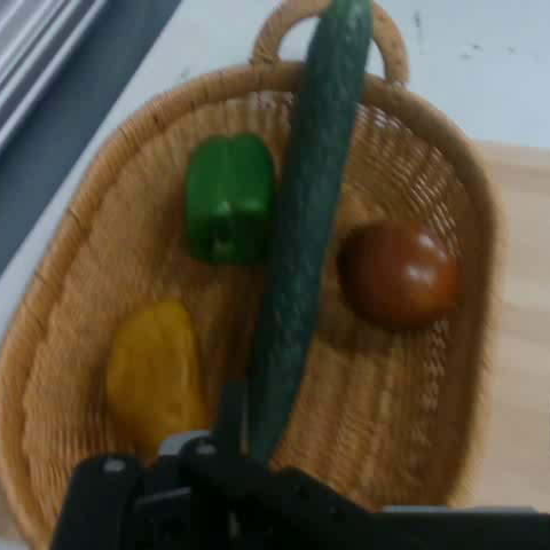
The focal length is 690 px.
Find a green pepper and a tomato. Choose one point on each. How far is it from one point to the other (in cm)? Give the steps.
Green pepper: at (228, 195), depth ≈ 43.4 cm
Tomato: at (400, 273), depth ≈ 40.8 cm
Offset in the image plane ≈ 11.4 cm
Depth offset = 43.4 - 40.8 = 2.6 cm
Distance = sqrt(offset in the image plane^2 + depth offset^2) = sqrt(11.4^2 + 2.6^2) = 11.7 cm
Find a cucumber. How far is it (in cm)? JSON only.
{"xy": [304, 229], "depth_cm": 40.8}
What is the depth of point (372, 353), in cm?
44.9
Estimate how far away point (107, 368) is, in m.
0.403
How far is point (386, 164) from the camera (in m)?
0.499
